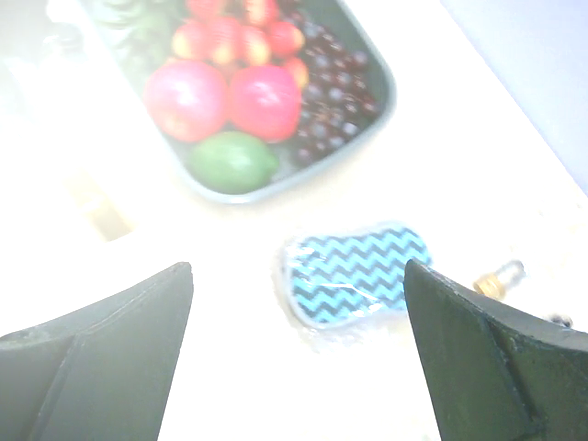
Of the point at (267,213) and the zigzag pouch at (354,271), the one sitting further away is the point at (267,213).
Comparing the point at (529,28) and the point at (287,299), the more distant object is the point at (529,28).
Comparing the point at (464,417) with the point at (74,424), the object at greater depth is the point at (464,417).
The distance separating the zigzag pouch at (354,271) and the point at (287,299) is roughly 67 mm.
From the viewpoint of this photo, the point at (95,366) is 78 mm away.
